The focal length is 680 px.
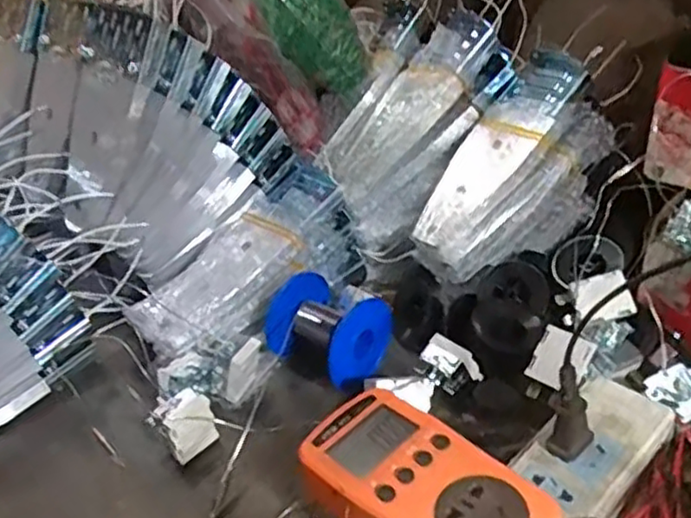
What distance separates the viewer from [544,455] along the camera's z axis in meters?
0.380

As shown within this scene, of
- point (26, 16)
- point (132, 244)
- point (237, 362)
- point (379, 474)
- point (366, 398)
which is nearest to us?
point (379, 474)

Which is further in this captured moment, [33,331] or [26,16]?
[26,16]

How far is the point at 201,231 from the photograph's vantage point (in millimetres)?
547

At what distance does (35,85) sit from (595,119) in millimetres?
450

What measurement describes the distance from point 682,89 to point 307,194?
0.914ft

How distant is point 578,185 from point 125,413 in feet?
1.252

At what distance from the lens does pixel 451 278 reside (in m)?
0.508

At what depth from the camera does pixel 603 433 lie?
1.263 feet

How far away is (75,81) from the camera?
51.0cm

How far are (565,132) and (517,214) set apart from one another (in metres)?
0.071

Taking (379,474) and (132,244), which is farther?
(132,244)

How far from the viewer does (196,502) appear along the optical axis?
0.419 meters

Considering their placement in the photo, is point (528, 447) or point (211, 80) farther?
point (211, 80)

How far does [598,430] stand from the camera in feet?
1.270

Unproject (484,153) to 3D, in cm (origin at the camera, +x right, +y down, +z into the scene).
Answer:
(10.7, -8.1, 52.4)

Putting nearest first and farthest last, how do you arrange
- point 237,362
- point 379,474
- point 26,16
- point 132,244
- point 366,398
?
1. point 379,474
2. point 366,398
3. point 237,362
4. point 132,244
5. point 26,16

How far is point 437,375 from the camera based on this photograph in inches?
17.70

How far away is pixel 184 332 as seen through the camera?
48.1 cm

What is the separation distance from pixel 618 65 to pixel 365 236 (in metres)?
0.241

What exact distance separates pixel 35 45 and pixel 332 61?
24.6 centimetres

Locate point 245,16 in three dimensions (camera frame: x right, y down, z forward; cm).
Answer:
(-7.7, -18.7, 52.7)

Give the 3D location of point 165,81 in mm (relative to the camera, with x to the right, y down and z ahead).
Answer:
(-124, -122, 469)
